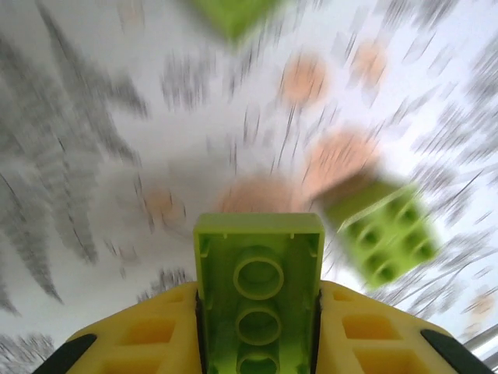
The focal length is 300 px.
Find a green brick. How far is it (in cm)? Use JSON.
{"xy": [232, 15], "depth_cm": 10.6}
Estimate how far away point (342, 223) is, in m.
0.113
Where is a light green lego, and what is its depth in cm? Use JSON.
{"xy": [258, 260], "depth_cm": 7.4}
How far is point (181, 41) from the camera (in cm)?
11.0
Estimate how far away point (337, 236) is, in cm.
12.8
